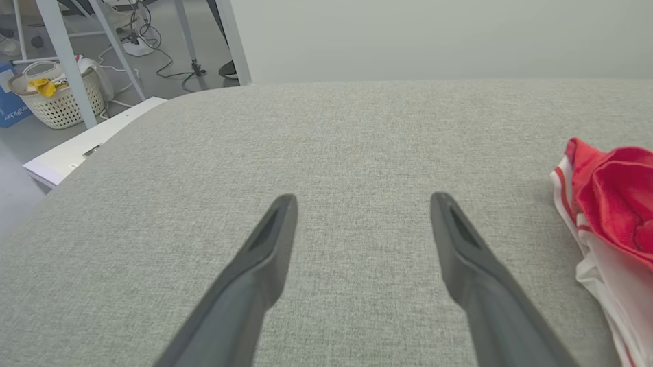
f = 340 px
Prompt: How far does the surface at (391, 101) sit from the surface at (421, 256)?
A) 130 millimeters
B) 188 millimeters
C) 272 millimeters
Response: B) 188 millimeters

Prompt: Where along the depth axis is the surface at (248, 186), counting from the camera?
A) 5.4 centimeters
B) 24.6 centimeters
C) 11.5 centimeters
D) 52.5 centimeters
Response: B) 24.6 centimeters

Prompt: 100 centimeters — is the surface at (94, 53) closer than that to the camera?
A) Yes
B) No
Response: B) No

